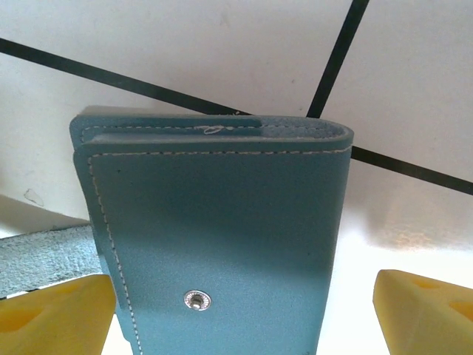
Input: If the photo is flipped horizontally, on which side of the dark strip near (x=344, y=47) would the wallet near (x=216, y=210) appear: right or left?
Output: right
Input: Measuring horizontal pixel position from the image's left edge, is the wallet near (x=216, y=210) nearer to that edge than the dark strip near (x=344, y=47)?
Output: yes
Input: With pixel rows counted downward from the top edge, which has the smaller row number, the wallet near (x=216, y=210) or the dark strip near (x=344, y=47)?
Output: the dark strip
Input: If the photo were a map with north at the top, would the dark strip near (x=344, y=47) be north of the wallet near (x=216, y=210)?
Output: yes
